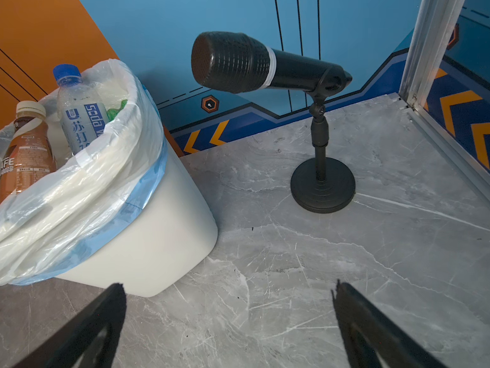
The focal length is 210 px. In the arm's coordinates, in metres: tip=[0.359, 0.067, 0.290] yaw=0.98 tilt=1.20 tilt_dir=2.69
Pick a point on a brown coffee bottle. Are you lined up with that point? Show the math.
Brown coffee bottle: at (26, 146)
Going straight down, the gripper lands at: (296, 342)
Gap right in the picture: about -0.278 m
Gap up in the picture: about 0.187 m
Picture right, in the arm's axes = (cos(yaw), sin(yaw)) = (cos(0.98), sin(0.98)) = (0.557, 0.830)
Picture up, in the arm's axes = (-sin(yaw), cos(yaw)) = (-0.830, 0.557)
Move = gap right * picture right + gap up * picture up = -0.278 * (0.557, 0.830) + 0.187 * (-0.830, 0.557) = (-0.310, -0.127) m
Goal = tip + move = (0.359, 0.067) + (-0.310, -0.127) = (0.049, -0.060) m
Distance to move = sqrt((-0.310)^2 + (-0.127)^2) = 0.335 m
Lined up (within 0.02 m)? 0.335 >= 0.02, so no
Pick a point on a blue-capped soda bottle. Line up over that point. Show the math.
Blue-capped soda bottle: at (80, 116)
Going straight down, the gripper lands at: (296, 342)
Gap right in the picture: about -0.208 m
Gap up in the picture: about 0.218 m
Picture right, in the arm's axes = (cos(yaw), sin(yaw)) = (cos(0.98), sin(0.98)) = (0.557, 0.830)
Picture up, in the arm's axes = (-sin(yaw), cos(yaw)) = (-0.830, 0.557)
Move = gap right * picture right + gap up * picture up = -0.208 * (0.557, 0.830) + 0.218 * (-0.830, 0.557) = (-0.297, -0.051) m
Goal = tip + move = (0.359, 0.067) + (-0.297, -0.051) = (0.062, 0.016) m
Distance to move = sqrt((-0.297)^2 + (-0.051)^2) = 0.301 m
Lined up before the move (within 0.02 m)? 0.301 >= 0.02, so no
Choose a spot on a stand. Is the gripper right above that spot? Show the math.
Stand: at (323, 189)
Going straight down, the gripper lands at: (296, 342)
Gap right in the picture: about 0.093 m
Gap up in the picture: about 0.207 m
Picture right, in the arm's axes = (cos(yaw), sin(yaw)) = (cos(0.98), sin(0.98)) = (0.557, 0.830)
Picture up, in the arm's axes = (-sin(yaw), cos(yaw)) = (-0.830, 0.557)
Move = gap right * picture right + gap up * picture up = 0.093 * (0.557, 0.830) + 0.207 * (-0.830, 0.557) = (-0.120, 0.192) m
Goal = tip + move = (0.359, 0.067) + (-0.120, 0.192) = (0.239, 0.259) m
Distance to move = sqrt((-0.120)^2 + 0.192^2) = 0.226 m
Lined up (within 0.02 m)? 0.226 >= 0.02, so no
